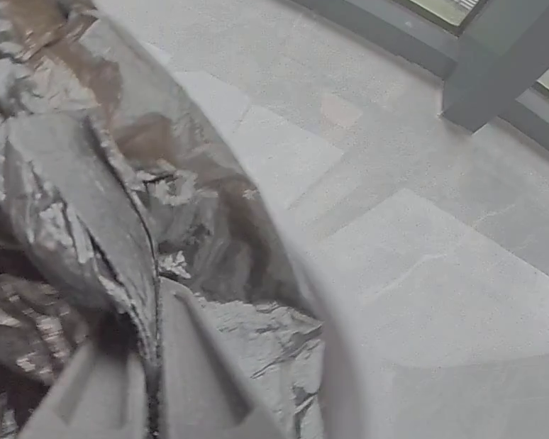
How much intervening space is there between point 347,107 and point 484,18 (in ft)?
0.892

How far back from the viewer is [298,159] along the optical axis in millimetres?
443

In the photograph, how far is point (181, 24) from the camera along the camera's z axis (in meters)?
0.453

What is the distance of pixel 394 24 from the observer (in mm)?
534

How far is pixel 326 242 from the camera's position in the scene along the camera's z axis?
0.422 metres

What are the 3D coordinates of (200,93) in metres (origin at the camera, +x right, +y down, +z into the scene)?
(-0.088, -0.154, 0.438)

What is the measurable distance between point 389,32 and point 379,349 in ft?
1.443

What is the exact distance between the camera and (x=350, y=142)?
478mm

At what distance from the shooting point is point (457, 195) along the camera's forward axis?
20.13 inches

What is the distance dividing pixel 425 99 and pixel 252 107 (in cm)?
28.6

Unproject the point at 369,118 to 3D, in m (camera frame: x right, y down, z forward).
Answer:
(0.134, -0.129, 0.505)

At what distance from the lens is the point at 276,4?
52.7cm

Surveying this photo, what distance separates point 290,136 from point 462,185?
0.260 m

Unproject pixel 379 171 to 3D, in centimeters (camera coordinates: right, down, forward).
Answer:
(13.2, -5.5, 47.8)

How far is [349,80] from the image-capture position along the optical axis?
517 mm

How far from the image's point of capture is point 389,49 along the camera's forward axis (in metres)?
0.566

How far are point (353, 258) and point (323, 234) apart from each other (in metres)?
0.042

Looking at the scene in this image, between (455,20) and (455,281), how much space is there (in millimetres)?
413
